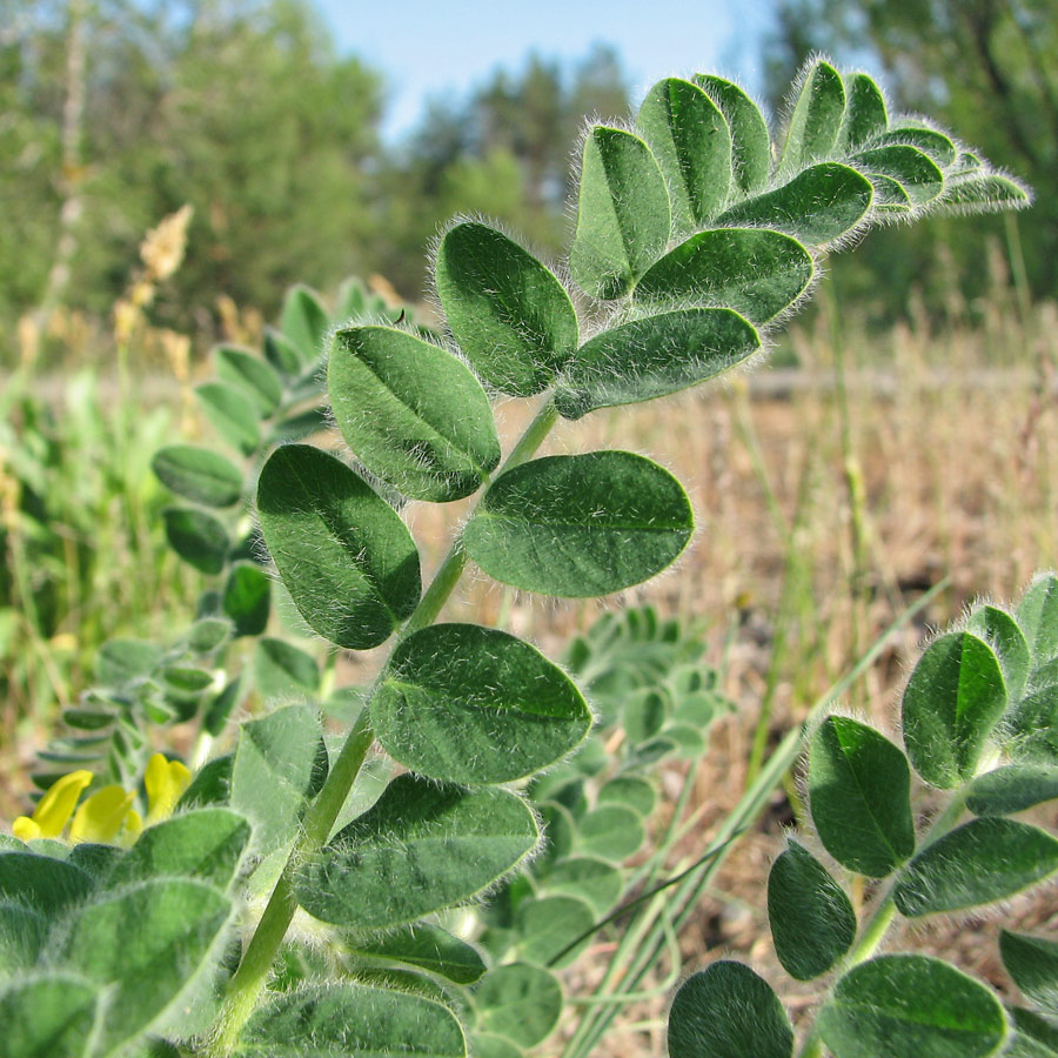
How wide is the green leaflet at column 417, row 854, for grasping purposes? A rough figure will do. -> Just about 1 cm.
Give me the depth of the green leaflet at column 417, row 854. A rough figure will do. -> About 12 cm.
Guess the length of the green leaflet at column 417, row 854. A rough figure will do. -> I'd put the green leaflet at column 417, row 854 at 2 cm.
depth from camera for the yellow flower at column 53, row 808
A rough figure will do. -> The depth is 14 cm.
